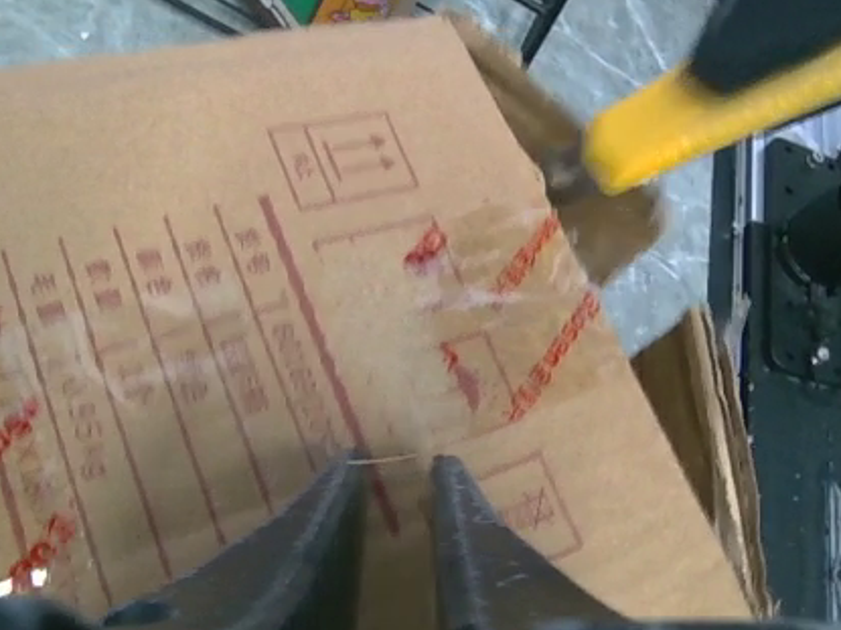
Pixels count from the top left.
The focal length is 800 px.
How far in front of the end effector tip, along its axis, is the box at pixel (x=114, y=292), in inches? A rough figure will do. about 1 in
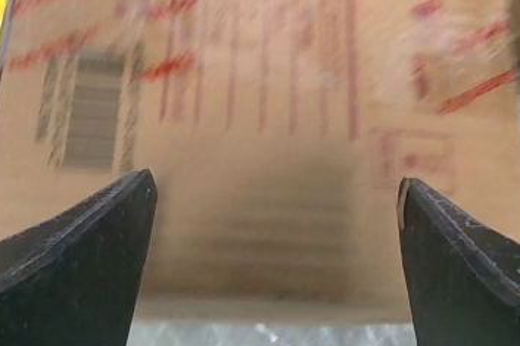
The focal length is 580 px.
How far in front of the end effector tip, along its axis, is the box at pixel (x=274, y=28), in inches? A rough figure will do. about 3 in
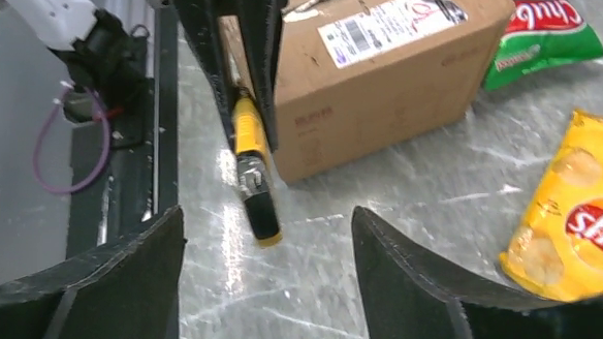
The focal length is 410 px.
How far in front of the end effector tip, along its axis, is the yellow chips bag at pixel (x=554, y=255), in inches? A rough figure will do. about 5 in
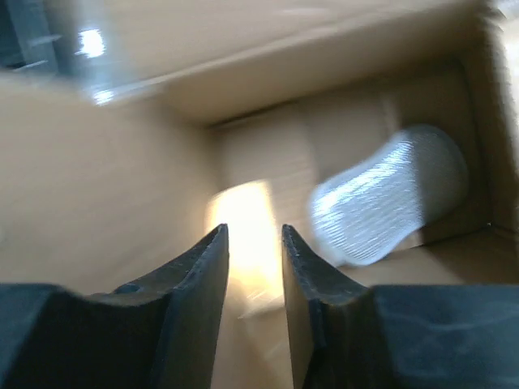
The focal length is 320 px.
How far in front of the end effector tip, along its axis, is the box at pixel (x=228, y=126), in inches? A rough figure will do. about 7 in
